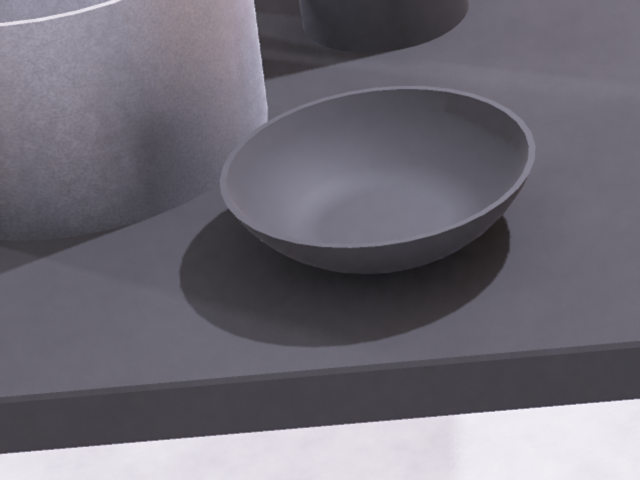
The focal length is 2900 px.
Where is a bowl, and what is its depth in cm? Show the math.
Position in the image: (379, 177)
Edges: (226, 204), (534, 156)
Apparent span = sqrt((534 - 226)**2 + (204 - 156)**2) = 312 px
True span ~ 13.9 cm
Distance = focal length * true span / apparent span = 2900 * 13.9 / 312 = 129.2 cm
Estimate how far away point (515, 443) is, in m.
2.317
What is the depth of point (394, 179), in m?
1.363
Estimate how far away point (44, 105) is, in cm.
132.7
